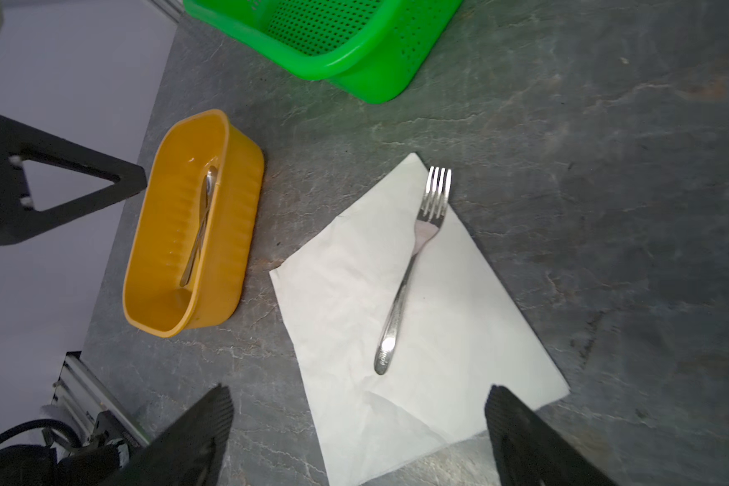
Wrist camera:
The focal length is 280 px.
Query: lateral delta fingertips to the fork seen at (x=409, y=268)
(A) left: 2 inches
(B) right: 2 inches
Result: (B)
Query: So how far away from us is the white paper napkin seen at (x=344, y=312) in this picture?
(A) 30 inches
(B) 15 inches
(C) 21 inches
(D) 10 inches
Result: (D)
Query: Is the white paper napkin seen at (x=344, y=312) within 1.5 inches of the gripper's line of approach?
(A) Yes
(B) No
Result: (B)
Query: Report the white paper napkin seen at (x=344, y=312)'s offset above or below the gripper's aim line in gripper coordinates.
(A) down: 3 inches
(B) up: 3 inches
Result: (A)
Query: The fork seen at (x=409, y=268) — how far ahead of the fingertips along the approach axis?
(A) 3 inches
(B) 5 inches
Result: (B)
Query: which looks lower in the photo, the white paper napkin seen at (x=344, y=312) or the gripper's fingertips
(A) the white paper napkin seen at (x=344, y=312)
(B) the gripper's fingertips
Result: (B)
